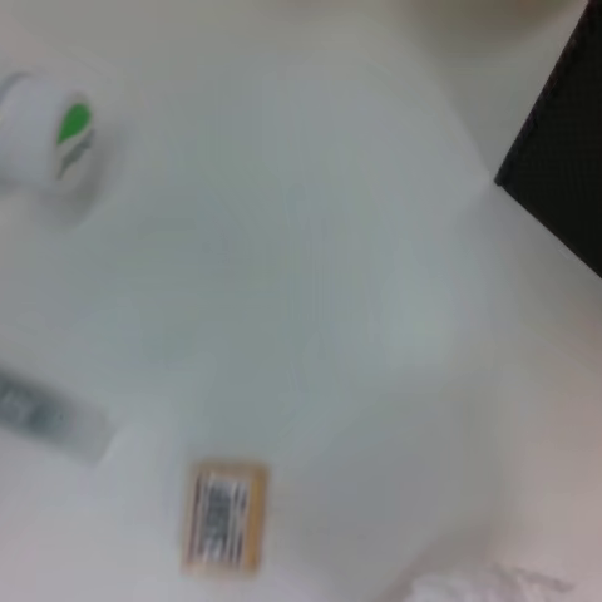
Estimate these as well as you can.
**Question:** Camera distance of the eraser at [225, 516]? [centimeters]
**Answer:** ~22.4 centimeters

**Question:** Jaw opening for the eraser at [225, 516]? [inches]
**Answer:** ~0.9 inches

